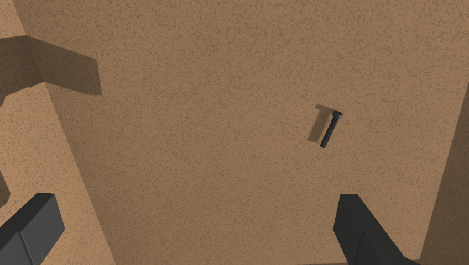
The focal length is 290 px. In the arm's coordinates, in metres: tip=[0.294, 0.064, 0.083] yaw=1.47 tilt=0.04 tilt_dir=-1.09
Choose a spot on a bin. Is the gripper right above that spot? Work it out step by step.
Bin: at (236, 126)
Going straight down, the gripper lands at: (212, 143)
Gap right in the picture ≈ 0.012 m
Gap up in the picture ≈ 0.010 m
Picture right, in the arm's axes = (cos(yaw), sin(yaw)) = (cos(1.47), sin(1.47)) = (0.101, 0.995)
Picture up, in the arm's axes = (-sin(yaw), cos(yaw)) = (-0.995, 0.101)
Move = gap right * picture right + gap up * picture up = 0.012 * (0.101, 0.995) + 0.010 * (-0.995, 0.101) = (-0.009, 0.013) m
New position = tip + move = (0.294, 0.064) + (-0.009, 0.013) = (0.285, 0.077) m
Length of the move = sqrt((-0.009)^2 + 0.013^2) = 0.016 m
Lined up (within 0.02 m)? 0.016 < 0.02, so yes
